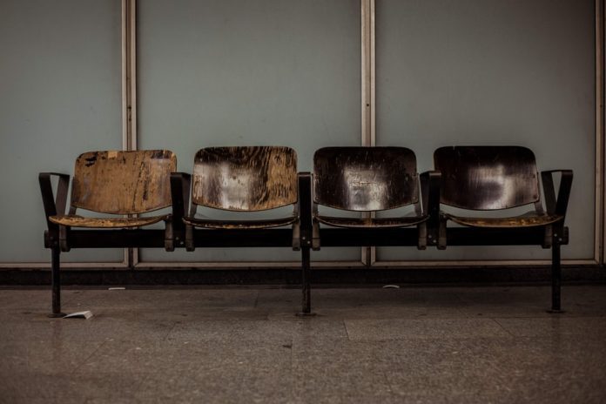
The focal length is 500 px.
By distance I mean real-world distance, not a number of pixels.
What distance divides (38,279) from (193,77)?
6.12 ft

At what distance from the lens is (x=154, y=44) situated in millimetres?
3629

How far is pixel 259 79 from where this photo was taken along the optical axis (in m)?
3.63

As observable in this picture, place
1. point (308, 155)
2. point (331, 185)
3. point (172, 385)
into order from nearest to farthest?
point (172, 385)
point (331, 185)
point (308, 155)

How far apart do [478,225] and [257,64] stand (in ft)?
6.42

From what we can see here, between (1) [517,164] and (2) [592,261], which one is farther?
(2) [592,261]

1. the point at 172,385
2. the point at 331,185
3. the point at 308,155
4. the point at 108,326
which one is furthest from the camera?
the point at 308,155

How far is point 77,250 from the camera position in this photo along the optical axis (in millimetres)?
3654

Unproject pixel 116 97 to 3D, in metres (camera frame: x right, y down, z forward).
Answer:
(-1.36, -0.76, 3.64)

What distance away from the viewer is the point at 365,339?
227 cm

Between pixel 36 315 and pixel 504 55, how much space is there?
3.52 meters

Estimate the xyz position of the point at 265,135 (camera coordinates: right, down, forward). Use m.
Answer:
(-0.28, -0.49, 3.64)

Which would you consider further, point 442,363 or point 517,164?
point 517,164

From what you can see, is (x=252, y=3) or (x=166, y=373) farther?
(x=252, y=3)

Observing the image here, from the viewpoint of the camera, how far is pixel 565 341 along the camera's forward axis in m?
2.20

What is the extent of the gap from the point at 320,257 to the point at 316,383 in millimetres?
1936

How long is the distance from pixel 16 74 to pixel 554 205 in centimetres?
375

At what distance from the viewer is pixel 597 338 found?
2244 millimetres

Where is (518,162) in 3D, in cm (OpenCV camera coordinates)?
(133, -24, 307)

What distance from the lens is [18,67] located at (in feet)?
12.0

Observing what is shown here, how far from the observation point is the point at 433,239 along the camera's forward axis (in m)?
2.71

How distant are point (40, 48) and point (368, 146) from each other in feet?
8.19

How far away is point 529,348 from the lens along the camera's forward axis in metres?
2.09
